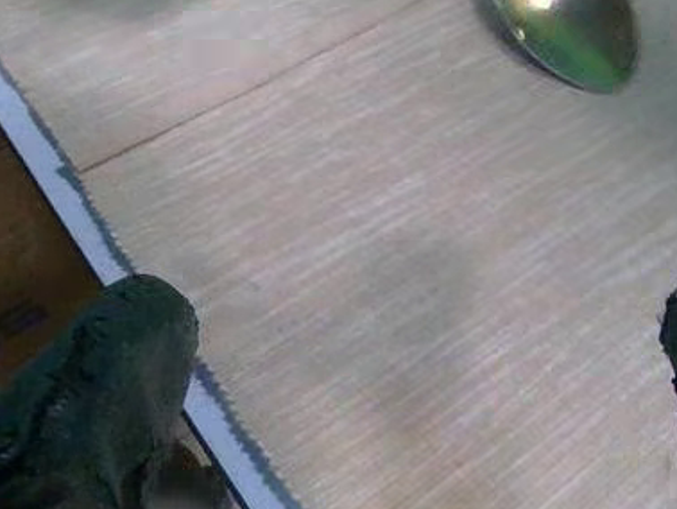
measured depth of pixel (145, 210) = 20.7 centimetres
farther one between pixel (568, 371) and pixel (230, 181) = pixel (230, 181)
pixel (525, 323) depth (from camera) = 17.7 centimetres
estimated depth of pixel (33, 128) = 23.0 centimetres
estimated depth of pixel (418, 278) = 18.7 centimetres
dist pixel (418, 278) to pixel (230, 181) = 6.3 centimetres
